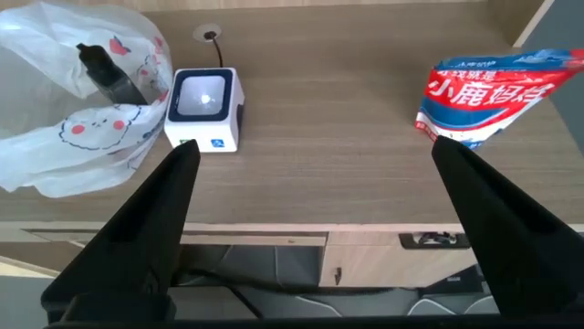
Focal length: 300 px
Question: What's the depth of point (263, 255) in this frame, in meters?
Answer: 1.061 meters

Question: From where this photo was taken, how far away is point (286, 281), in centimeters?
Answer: 101.1 centimeters

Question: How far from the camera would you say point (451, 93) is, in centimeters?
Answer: 36.8 centimeters

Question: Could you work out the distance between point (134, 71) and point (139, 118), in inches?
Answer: 4.0 inches

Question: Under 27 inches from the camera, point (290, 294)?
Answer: No

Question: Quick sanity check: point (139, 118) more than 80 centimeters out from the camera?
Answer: No

